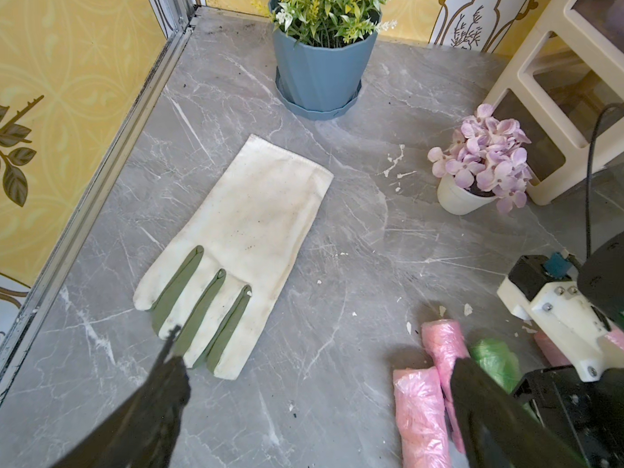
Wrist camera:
### A crop window is centered on the white-and-green glove. To re-center it on the pink rolls, which way should it slide, left or right?
(1) right (2) left
(1)

### Measuring the gap starting at the white-and-green glove and ending at the gripper, which direction would the ruler point, from the camera's view, right or left?
(1) right (2) left
(1)

### In photo terms, if a rope tied to the pink rolls is pulled leftwards, does the pink rolls move away from the centre or toward the centre?
(1) away from the centre (2) toward the centre
(2)

### Treating the image as a 2D array with row 0 at the bottom, is the white-and-green glove in a higher-numbered row than the pink rolls?
(1) yes (2) no
(1)

### If the photo is rotated 90 degrees clockwise, which ends up farther left: the pink rolls or the white-and-green glove?
(1) the pink rolls (2) the white-and-green glove
(1)

